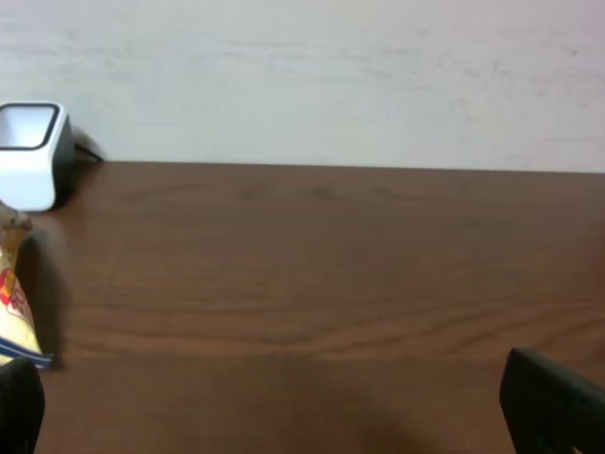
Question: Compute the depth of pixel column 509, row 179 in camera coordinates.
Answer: 0.605 m

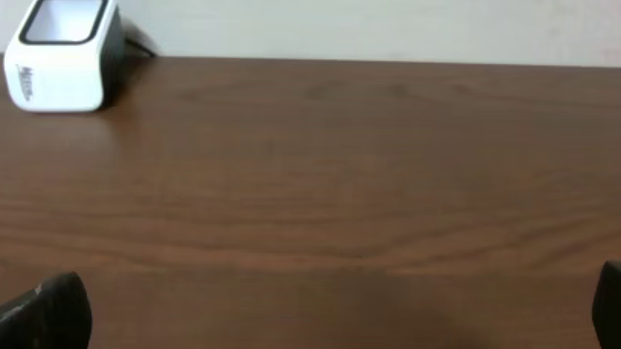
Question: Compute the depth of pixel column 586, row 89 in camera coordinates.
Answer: 0.531 m

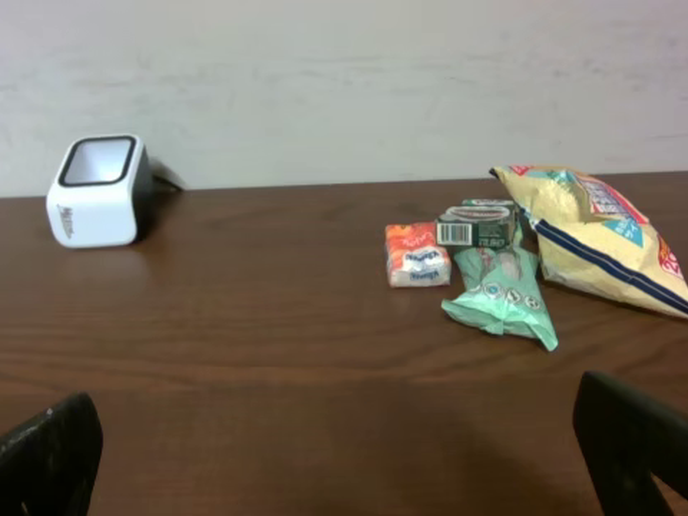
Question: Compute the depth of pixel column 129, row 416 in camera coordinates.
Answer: 0.301 m

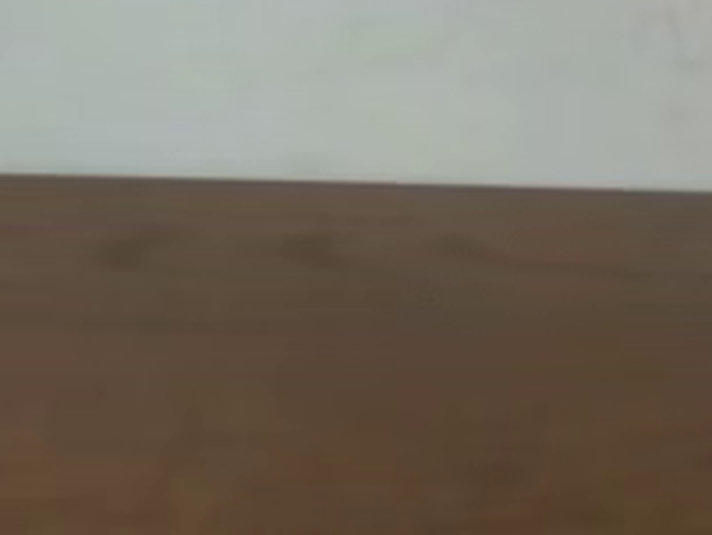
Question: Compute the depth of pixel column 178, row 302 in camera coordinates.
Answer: 0.485 m

